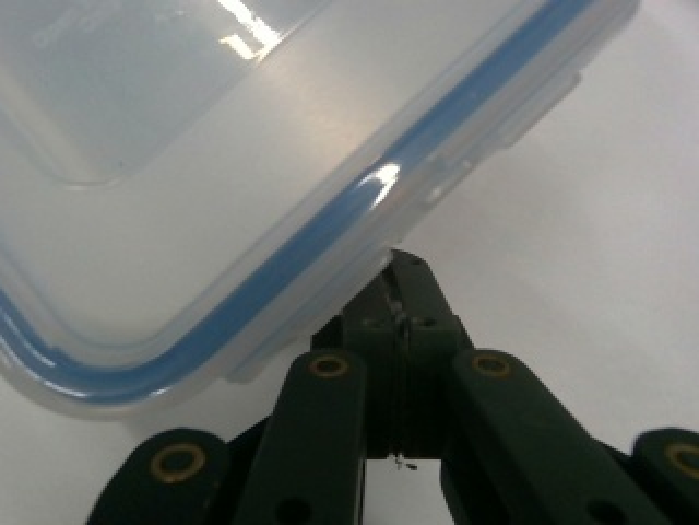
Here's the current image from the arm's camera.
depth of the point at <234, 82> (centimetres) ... 14.2
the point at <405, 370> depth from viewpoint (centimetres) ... 8.1
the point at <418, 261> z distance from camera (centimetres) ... 11.4
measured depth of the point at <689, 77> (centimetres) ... 13.8
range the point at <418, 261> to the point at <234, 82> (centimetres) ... 8.0
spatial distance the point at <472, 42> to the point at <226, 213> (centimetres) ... 8.9
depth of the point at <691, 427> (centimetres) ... 12.4
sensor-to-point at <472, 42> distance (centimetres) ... 14.2
